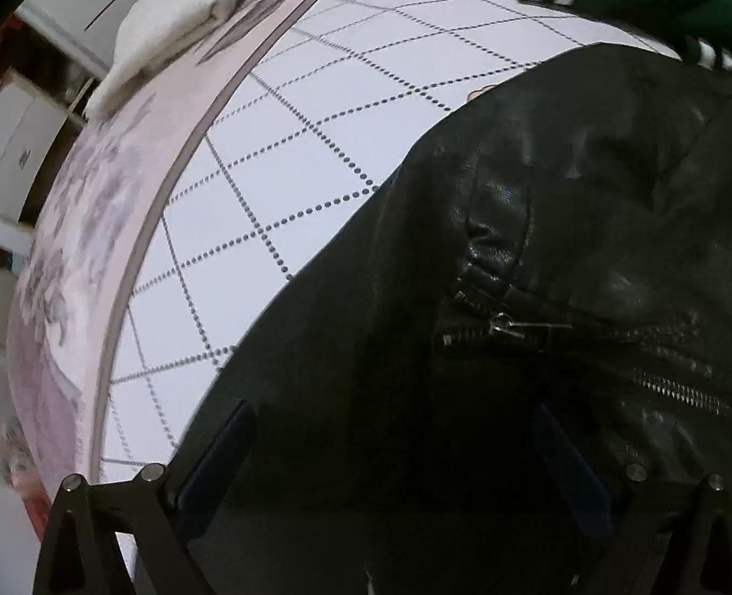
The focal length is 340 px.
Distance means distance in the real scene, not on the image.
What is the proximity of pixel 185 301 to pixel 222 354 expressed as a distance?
0.05m

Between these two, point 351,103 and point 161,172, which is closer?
point 351,103

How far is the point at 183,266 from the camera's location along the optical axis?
0.651 ft

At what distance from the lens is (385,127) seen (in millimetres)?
176

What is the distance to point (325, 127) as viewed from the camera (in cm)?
19.0

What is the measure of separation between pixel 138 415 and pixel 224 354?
99 millimetres

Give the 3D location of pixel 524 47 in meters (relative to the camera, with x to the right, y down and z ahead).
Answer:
(0.105, -0.176, 0.164)

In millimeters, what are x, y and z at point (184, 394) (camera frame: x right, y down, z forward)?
(-111, 57, 173)

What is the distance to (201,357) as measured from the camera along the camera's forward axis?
17.5 cm

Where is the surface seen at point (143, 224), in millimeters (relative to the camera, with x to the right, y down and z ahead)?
(-190, -62, 231)

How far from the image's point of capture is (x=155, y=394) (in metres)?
0.18

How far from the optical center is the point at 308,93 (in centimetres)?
20.6

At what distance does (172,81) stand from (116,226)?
243mm

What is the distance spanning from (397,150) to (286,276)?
0.09m

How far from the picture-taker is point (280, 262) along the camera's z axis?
174mm

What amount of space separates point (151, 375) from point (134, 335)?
0.04m

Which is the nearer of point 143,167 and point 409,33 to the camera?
point 409,33

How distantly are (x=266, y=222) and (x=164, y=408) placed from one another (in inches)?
5.29

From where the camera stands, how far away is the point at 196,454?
7.9cm

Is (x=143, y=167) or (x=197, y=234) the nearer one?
(x=197, y=234)

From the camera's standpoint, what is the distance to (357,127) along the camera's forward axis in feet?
0.60
